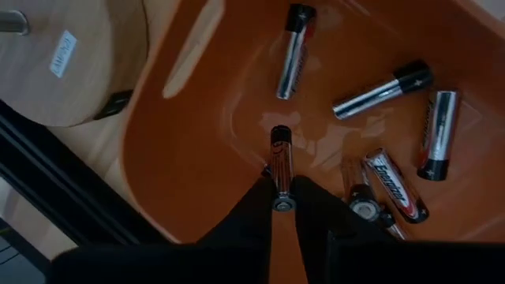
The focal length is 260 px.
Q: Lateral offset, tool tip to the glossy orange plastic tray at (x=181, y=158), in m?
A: left 0.050 meters
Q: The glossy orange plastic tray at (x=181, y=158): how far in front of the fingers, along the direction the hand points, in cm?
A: 3.2 centimeters
